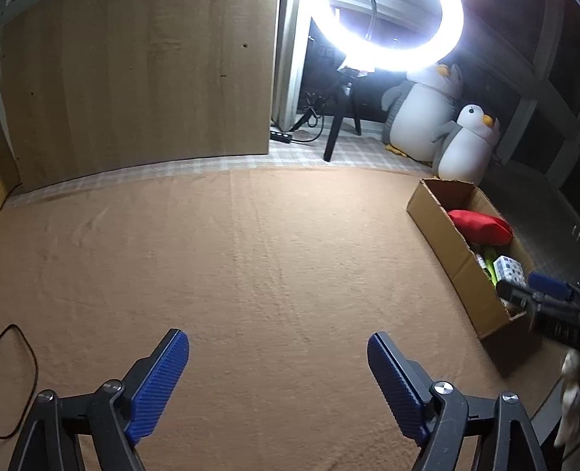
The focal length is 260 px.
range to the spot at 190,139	46.0cm
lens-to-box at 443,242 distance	36.0cm
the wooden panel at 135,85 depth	35.7cm
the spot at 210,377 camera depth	21.7cm
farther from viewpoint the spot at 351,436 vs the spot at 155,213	The spot at 155,213
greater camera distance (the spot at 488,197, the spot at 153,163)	The spot at 488,197
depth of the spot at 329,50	47.8cm
